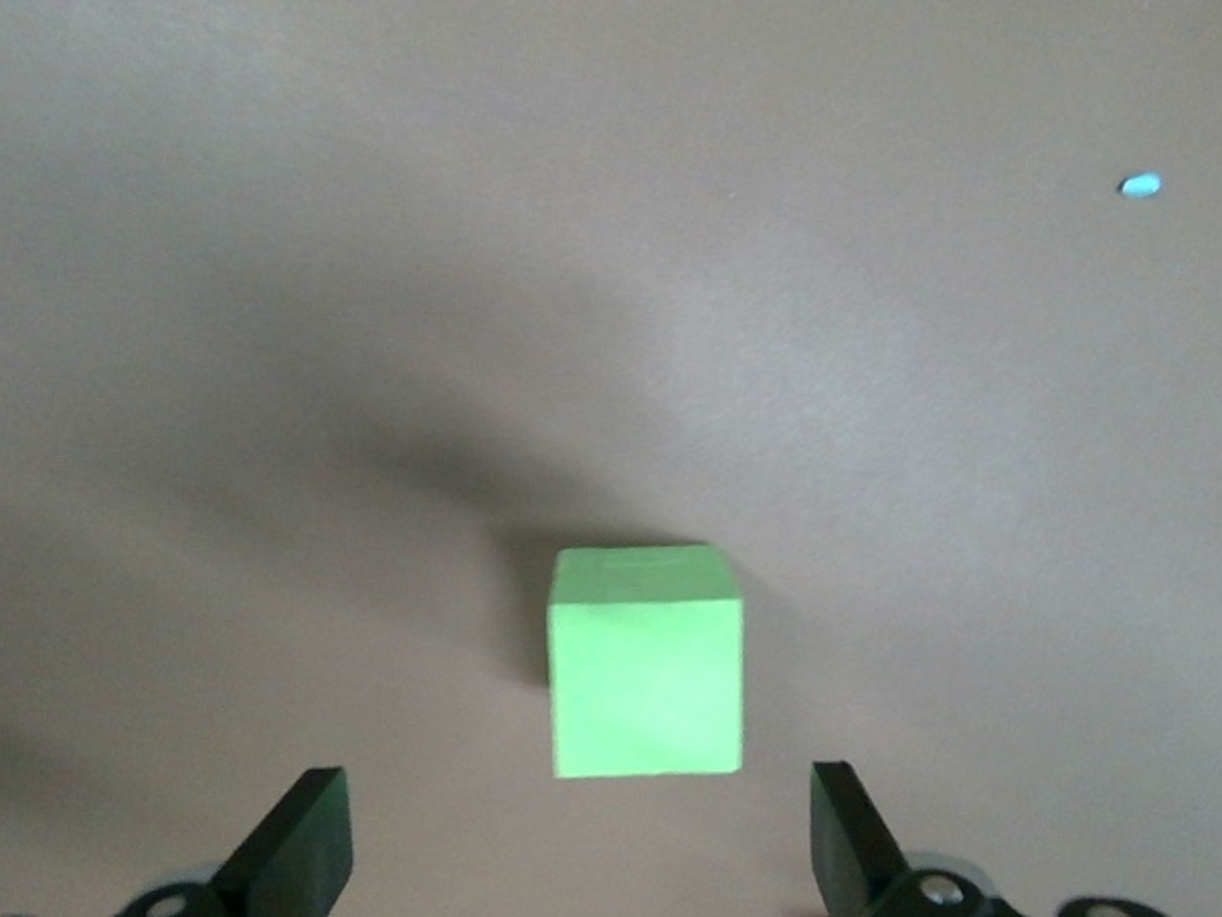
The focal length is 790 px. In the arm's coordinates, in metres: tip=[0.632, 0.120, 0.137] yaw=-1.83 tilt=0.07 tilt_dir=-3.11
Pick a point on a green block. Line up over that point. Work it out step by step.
Green block: pixel (646, 660)
Spot straight below the gripper: (591, 629)
Gap right in the image ≈ 0.017 m
Gap up in the image ≈ -0.011 m
Image right, in the arm's axes = (cos(yaw), sin(yaw)) = (cos(-1.83), sin(-1.83)) = (-0.256, -0.967)
Image up, in the arm's axes = (-sin(yaw), cos(yaw)) = (0.967, -0.256)
Move = gap right × image right + gap up × image up = 0.017 × (-0.256, -0.967) + (-0.011) × (0.967, -0.256) = (-0.015, -0.014) m
Goal = tip + move = (0.632, 0.120) + (-0.015, -0.014) = (0.617, 0.106) m
Length of the move = √((-0.015)² + (-0.014)²) = 0.021 m
Already lined up (within 0.02 m)? 0.021 ≥ 0.02, so no
